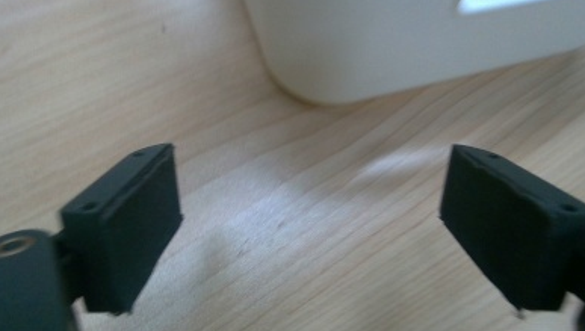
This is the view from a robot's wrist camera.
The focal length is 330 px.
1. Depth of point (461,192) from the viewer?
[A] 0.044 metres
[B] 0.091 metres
[B]
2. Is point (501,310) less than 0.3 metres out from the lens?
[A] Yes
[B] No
[A]
